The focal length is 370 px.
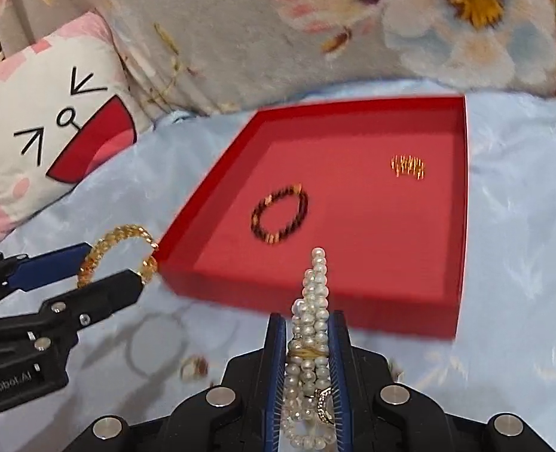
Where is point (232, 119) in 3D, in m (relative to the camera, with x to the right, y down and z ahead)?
(-0.075, -0.172, 0.578)

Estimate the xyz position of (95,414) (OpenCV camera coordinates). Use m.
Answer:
(-0.149, 0.148, 0.243)

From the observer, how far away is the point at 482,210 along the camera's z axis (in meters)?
0.294

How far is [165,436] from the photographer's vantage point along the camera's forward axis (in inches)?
2.43

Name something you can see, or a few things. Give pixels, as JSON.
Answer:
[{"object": "bunched white pearl strand", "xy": [312, 310]}]

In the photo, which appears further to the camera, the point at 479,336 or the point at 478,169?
the point at 478,169

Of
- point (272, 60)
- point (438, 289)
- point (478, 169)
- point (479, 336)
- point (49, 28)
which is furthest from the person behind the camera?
point (49, 28)

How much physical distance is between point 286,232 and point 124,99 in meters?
0.476

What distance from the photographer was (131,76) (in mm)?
690

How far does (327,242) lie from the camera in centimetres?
31.5

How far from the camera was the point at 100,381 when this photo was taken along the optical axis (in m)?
0.268

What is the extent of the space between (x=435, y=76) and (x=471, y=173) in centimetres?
18.5

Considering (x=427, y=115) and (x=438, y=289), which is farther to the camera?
(x=427, y=115)

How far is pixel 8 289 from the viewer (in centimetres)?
17.2

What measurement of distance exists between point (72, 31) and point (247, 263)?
24.62 inches

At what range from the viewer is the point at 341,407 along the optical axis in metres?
0.072

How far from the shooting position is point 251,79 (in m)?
0.569

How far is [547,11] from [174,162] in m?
0.532
